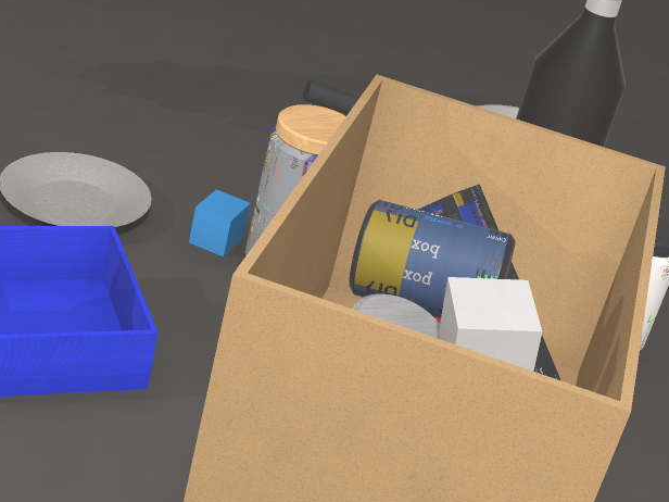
If you measured straight from the can at <424, 254> to the block at <219, 223> with a ruler, what would you get (cm)? Answer in JSON.
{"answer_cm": 35}
Is the cube at <492, 318> more than 51 centimeters from where the picture was taken? Answer in JSON.
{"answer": true}
the depth at the can at <424, 254> (cm)? Answer in JSON.
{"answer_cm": 98}
